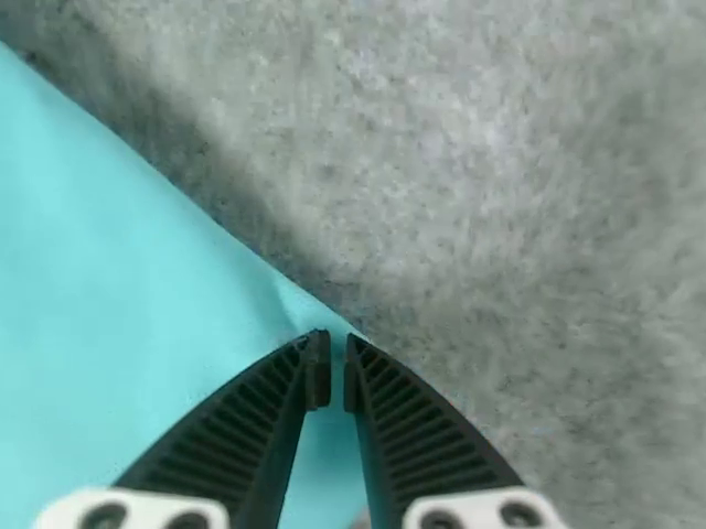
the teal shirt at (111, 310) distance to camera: 12.9 centimeters
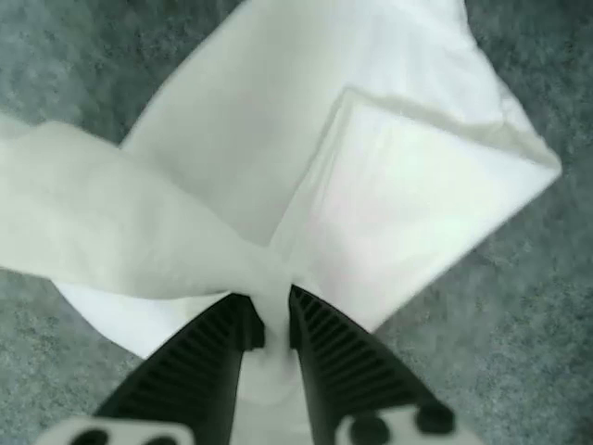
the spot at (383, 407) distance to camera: 7.9 centimeters
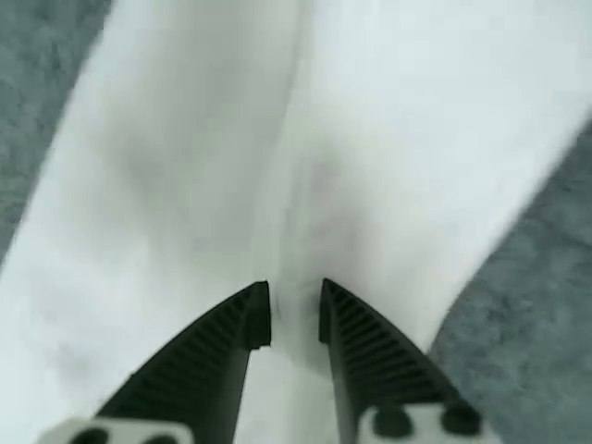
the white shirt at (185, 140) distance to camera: 14.5 centimeters
